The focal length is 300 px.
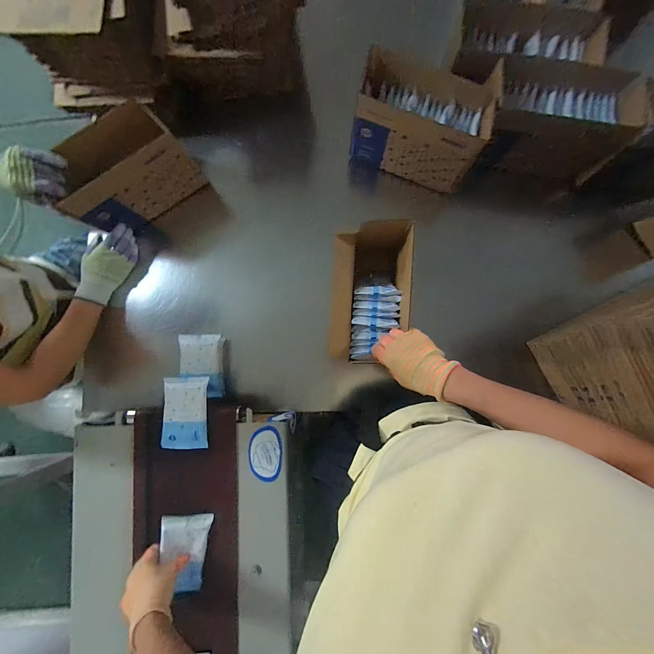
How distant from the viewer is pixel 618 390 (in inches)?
19.00

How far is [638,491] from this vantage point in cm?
18.5

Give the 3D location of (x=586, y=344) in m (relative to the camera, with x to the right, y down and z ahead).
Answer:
(0.447, 0.030, 0.510)

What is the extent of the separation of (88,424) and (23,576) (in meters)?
0.84

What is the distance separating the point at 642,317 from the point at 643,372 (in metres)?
0.08

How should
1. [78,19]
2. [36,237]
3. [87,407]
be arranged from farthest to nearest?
[36,237] > [87,407] > [78,19]

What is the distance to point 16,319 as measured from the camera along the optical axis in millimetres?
562

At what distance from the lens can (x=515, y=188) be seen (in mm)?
650

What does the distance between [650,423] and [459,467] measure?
18.17 inches

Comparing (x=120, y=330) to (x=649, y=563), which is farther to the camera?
(x=120, y=330)

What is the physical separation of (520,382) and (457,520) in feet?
2.06

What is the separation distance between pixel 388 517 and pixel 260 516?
0.45 m

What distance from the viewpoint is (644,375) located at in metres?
0.42

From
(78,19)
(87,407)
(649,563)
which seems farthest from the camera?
(87,407)

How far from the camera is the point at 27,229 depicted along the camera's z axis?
4.895ft

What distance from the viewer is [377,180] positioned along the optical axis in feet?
2.24

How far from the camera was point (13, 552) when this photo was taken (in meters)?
0.92

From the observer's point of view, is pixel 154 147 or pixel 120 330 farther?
pixel 120 330

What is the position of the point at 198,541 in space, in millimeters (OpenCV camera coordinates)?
(-236, 395, 544)

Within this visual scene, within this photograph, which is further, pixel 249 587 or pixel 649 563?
pixel 249 587

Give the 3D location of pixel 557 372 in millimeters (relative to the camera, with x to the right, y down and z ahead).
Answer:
(464, 92, 595)

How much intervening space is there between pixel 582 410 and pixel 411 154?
60.3 centimetres

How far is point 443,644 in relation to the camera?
14.3 cm
